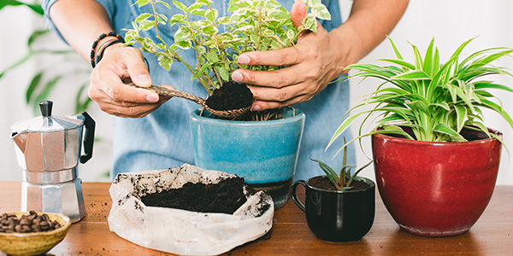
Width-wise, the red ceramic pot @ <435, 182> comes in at 15 centimetres.
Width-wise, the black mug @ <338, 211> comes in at 11 centimetres.
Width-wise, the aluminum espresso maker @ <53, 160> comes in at 10 centimetres.
